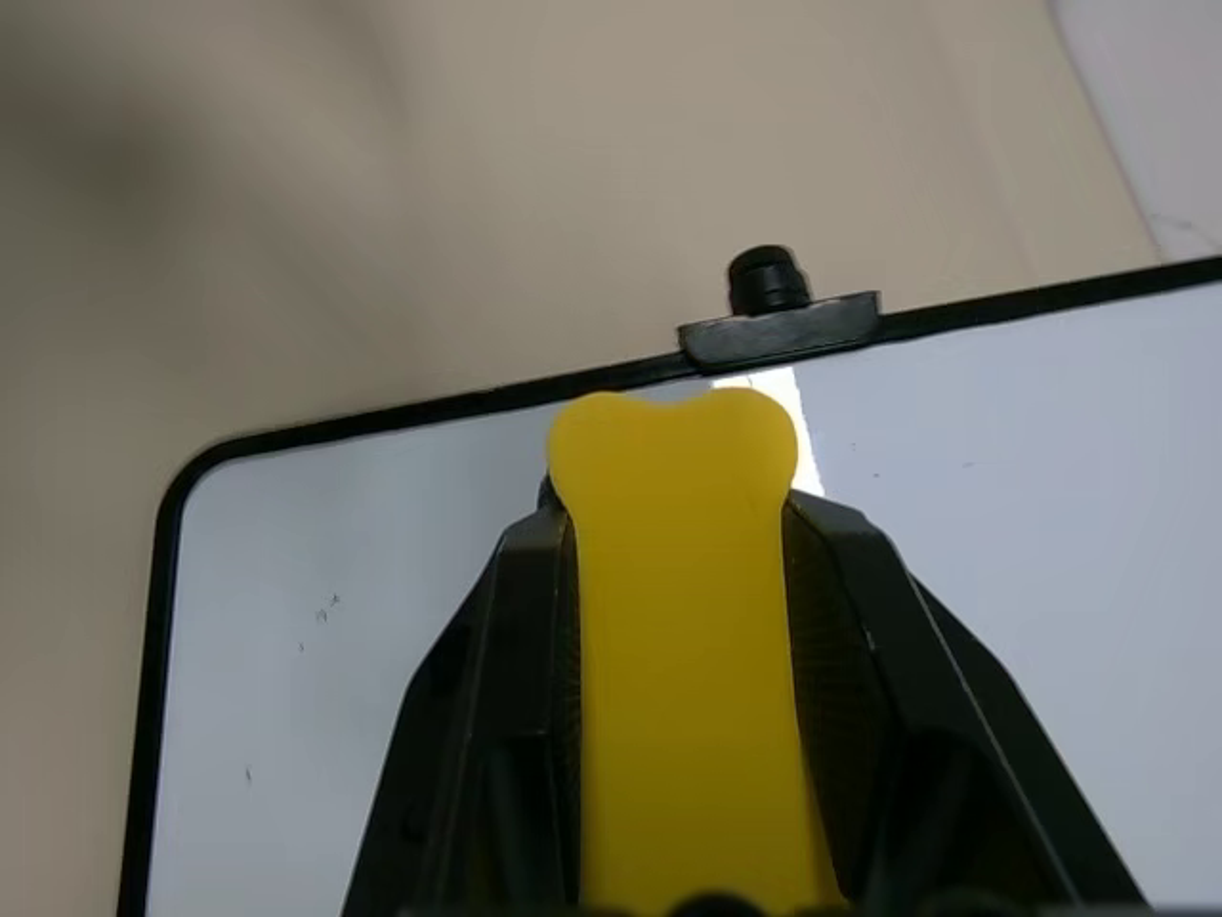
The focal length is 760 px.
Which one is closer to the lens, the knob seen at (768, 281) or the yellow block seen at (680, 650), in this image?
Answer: The yellow block.
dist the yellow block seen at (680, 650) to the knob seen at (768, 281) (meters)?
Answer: 0.057 meters.
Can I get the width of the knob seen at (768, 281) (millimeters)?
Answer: 11 millimeters.
